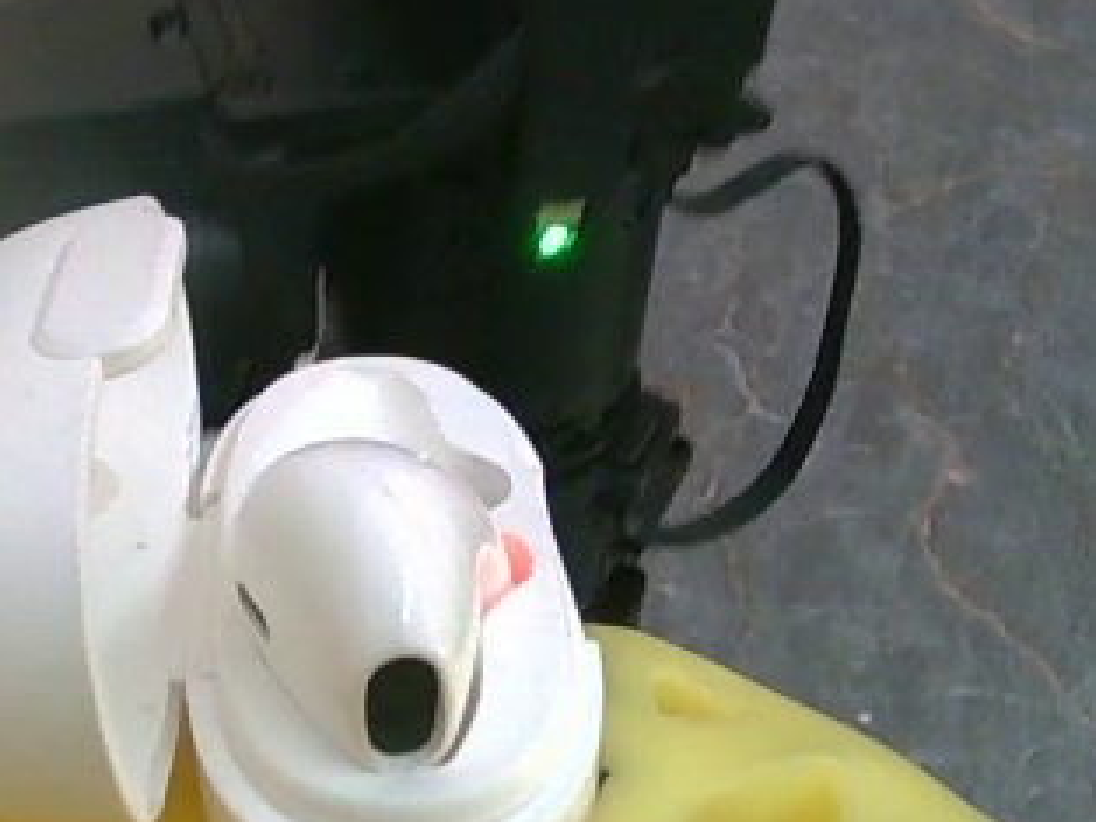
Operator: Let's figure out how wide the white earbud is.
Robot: 1.3 centimetres
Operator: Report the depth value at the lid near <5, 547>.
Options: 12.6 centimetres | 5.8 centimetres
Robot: 5.8 centimetres
